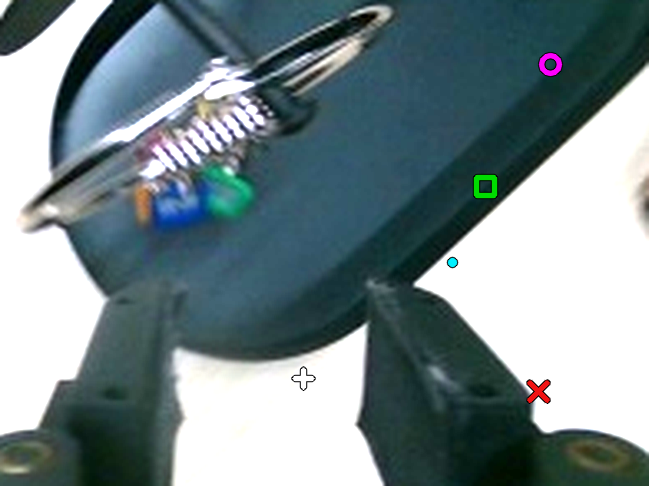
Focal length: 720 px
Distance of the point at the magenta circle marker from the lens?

~331 mm

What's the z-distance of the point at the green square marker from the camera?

~322 mm

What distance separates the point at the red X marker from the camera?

~331 mm

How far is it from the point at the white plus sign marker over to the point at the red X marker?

~106 mm

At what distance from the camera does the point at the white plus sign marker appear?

~302 mm

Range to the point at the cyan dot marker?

~320 mm

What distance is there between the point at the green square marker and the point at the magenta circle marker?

~60 mm

